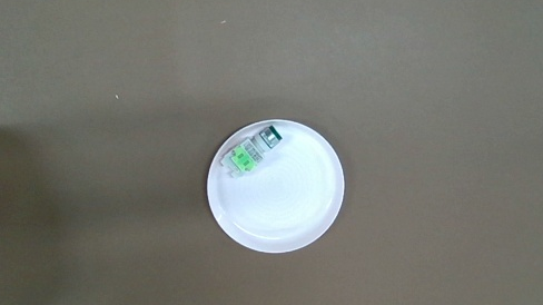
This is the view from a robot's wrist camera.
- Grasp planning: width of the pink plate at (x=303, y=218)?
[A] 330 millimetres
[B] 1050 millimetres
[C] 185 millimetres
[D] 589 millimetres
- C
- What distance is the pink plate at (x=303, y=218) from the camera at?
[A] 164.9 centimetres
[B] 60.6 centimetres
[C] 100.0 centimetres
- B
